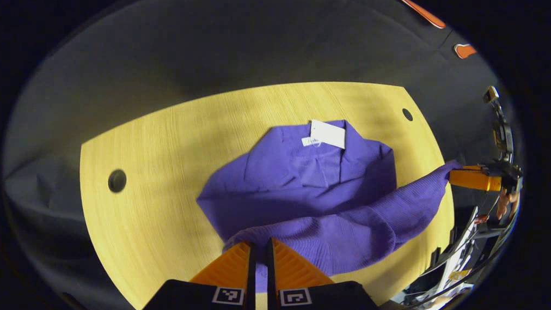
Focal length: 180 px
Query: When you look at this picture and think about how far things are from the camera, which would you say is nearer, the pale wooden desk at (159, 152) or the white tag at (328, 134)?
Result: The pale wooden desk
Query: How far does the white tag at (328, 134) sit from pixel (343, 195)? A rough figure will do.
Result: 6 inches
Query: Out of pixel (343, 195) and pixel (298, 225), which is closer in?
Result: Pixel (298, 225)
